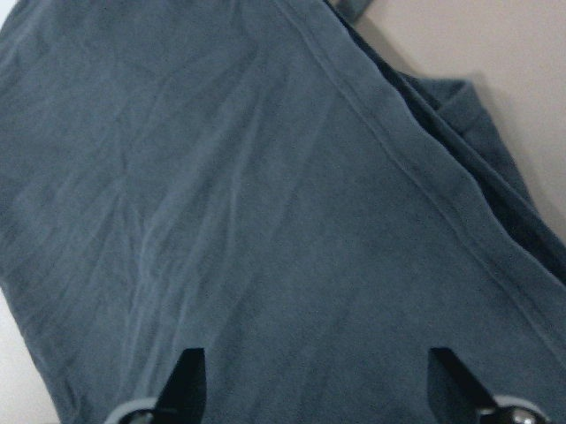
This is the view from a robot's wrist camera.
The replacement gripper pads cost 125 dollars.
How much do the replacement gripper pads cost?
125 dollars
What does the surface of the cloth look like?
It is a plain colour with soft creases and wrinkles running across it.
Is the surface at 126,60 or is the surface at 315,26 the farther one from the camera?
the surface at 126,60
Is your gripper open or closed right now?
It is open, with a wide gap between the two fingers.
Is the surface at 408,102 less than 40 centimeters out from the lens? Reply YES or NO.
YES
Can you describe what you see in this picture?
A dark blue-grey piece of cloth with a stitched edge lies on a pale surface, with two dark gripper fingers at the bottom of the view.
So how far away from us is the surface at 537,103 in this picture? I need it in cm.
about 18.0 centimeters
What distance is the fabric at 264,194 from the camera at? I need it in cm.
about 23.7 centimeters
